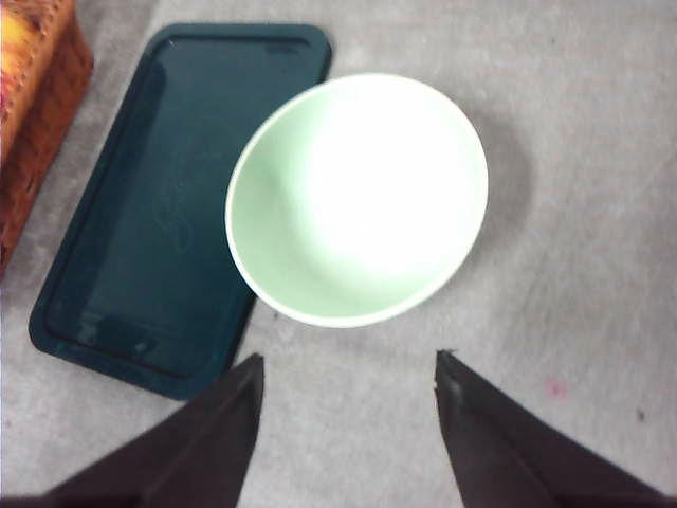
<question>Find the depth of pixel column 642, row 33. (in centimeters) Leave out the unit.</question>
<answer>27.7</answer>
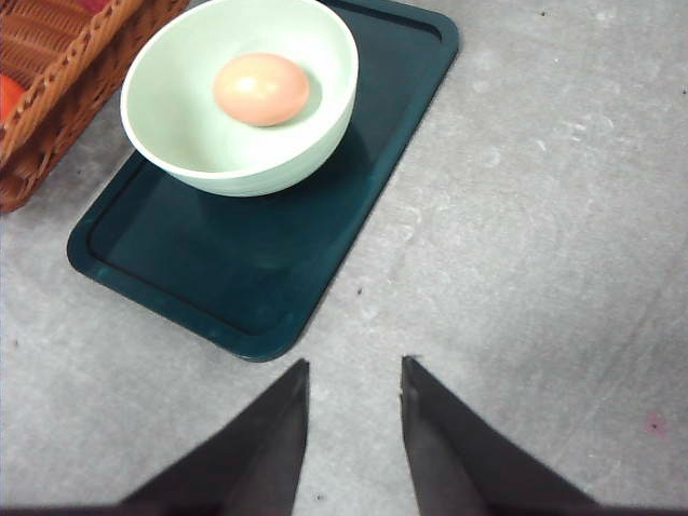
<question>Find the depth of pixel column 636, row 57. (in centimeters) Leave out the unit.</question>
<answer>31.7</answer>
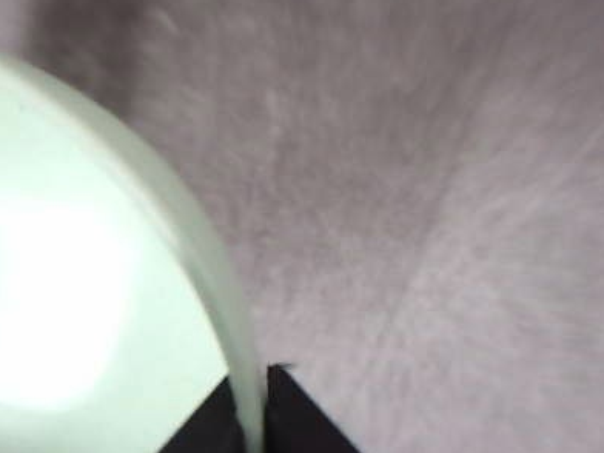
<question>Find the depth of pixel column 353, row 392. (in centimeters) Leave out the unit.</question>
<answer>22.8</answer>
